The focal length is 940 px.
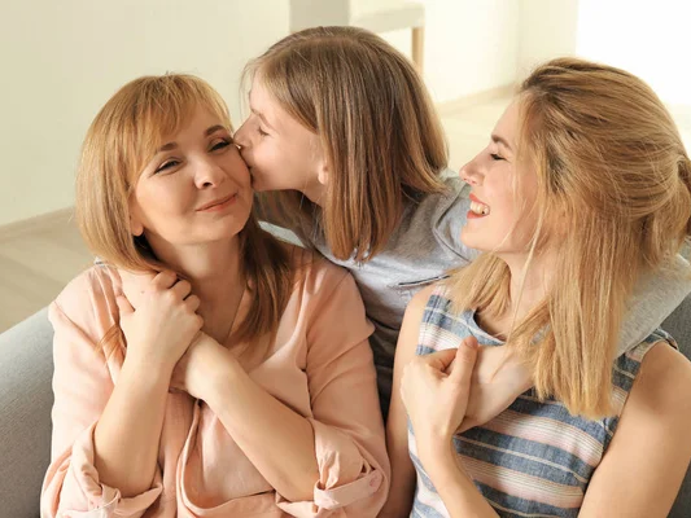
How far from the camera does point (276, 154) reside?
4.71 ft

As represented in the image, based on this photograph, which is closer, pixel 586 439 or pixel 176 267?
pixel 586 439

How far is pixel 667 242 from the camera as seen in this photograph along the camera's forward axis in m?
1.19

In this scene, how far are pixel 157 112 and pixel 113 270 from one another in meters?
0.30

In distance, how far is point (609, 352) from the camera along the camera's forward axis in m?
1.17

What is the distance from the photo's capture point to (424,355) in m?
1.32

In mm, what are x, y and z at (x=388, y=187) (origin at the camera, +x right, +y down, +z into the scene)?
(67, -113, 1475)

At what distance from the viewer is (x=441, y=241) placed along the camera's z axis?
1491 millimetres

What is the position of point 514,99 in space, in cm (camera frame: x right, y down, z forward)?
(22, -21, 125)

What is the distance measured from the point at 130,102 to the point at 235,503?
1.97ft

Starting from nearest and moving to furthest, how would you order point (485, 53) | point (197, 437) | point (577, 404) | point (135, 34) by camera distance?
point (577, 404) < point (197, 437) < point (135, 34) < point (485, 53)

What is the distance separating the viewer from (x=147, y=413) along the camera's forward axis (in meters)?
1.33

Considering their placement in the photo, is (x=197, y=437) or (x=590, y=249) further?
(x=197, y=437)

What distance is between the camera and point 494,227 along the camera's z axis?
1214mm

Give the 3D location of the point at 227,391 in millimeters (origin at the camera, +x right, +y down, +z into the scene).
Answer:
(-165, 186, 1318)

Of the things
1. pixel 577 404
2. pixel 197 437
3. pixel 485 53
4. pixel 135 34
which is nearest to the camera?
pixel 577 404

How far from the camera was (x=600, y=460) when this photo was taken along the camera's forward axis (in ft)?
4.04

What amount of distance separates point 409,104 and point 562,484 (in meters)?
0.62

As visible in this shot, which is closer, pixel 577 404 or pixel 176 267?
pixel 577 404

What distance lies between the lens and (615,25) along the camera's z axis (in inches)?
210

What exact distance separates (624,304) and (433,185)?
414 mm

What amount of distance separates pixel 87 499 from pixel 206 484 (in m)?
0.17

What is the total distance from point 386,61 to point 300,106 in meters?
0.16
